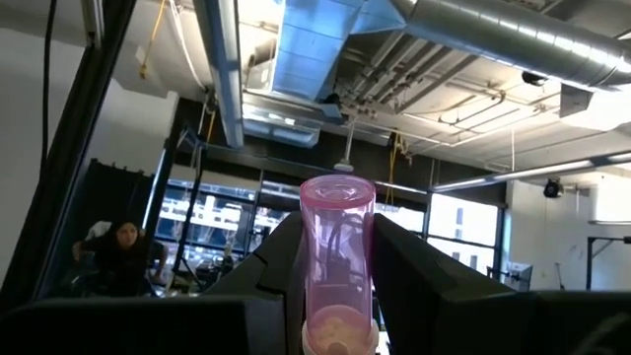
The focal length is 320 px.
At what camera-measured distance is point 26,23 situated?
3182mm

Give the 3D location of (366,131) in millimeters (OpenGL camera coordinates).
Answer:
(744, 621, -4525)

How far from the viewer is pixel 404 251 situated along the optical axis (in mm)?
76

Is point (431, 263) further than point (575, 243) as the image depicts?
No

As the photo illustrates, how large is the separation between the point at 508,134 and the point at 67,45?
4856 millimetres

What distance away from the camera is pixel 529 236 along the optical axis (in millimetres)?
4305

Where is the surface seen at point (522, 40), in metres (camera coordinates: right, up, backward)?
(1.173, 0.758, -1.787)

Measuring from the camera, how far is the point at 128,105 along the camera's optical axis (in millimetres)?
3984

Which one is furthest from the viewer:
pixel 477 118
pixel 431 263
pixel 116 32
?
pixel 477 118

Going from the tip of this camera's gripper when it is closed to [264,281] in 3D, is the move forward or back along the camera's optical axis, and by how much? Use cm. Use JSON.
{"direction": "back", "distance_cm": 4.6}

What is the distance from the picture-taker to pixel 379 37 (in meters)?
2.84

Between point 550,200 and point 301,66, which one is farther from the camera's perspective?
point 550,200

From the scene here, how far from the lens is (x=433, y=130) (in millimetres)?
4057

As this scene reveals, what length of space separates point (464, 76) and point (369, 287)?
3.42 meters

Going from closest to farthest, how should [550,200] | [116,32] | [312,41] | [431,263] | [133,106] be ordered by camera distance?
[431,263] → [116,32] → [312,41] → [133,106] → [550,200]

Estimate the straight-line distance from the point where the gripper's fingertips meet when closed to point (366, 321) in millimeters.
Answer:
29

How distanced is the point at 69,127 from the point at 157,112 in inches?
160.29

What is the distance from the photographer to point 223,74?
229.7 centimetres

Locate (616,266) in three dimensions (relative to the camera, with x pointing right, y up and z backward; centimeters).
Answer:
(319.1, -95.5, -334.7)

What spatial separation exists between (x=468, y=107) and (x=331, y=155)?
6.368 feet

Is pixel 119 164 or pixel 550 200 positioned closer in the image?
pixel 119 164

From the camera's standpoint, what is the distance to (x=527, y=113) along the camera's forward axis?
3350 millimetres

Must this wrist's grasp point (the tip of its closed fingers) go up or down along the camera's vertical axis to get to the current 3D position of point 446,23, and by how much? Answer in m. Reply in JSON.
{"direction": "up", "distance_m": 0.859}

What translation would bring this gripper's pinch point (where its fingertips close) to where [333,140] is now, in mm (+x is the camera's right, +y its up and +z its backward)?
(293, 542, -4668)

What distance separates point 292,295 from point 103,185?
14.059 ft

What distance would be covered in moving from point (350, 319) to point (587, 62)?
246.4 cm

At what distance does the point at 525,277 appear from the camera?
4159mm
